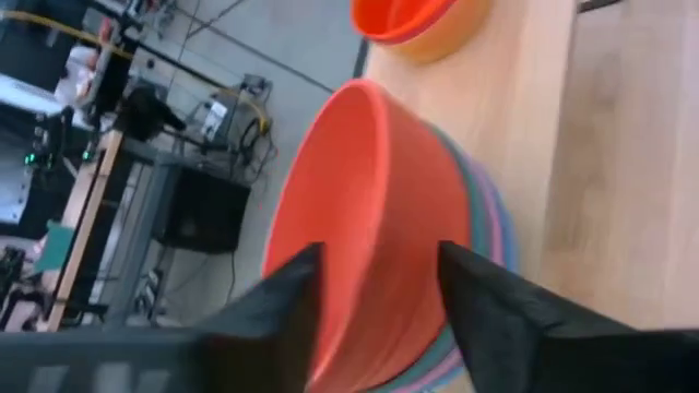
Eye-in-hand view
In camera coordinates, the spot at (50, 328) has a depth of 1.69 m.
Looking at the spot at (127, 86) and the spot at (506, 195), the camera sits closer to the spot at (506, 195).
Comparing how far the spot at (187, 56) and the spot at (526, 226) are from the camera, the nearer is the spot at (526, 226).
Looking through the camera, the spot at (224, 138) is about 2.43 m away.
